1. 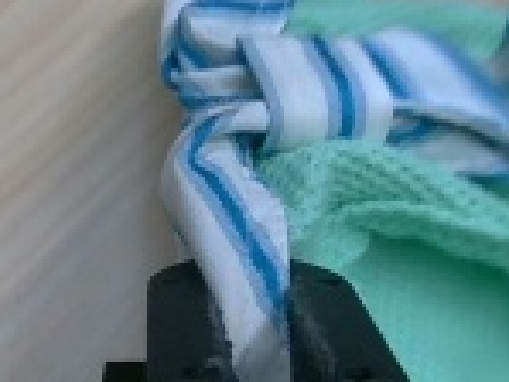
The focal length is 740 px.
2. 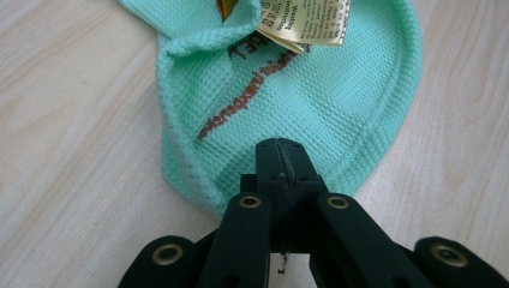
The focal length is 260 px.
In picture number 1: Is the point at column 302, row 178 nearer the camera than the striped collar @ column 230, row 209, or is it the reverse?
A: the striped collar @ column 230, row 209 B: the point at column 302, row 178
A
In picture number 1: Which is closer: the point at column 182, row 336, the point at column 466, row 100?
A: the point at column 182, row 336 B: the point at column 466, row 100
A
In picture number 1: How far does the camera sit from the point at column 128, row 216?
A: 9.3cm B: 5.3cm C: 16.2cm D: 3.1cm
C
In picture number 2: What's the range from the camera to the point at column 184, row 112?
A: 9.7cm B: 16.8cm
A
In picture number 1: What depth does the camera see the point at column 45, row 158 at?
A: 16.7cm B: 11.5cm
A
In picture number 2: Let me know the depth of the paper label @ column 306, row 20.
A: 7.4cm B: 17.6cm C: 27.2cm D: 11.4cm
D
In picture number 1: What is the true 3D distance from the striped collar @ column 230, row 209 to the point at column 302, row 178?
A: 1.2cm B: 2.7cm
B
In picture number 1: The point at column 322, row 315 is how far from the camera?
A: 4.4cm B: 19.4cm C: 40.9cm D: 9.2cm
D
